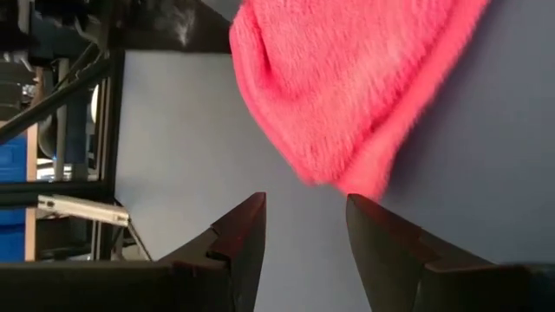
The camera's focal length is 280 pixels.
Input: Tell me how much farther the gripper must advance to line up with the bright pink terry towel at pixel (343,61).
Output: Around 3.2 cm forward.
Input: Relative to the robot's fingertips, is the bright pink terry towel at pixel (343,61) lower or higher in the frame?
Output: The bright pink terry towel at pixel (343,61) is higher in the frame.
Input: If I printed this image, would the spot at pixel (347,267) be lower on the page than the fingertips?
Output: Yes.
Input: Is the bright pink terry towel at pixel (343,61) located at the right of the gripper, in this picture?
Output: Yes
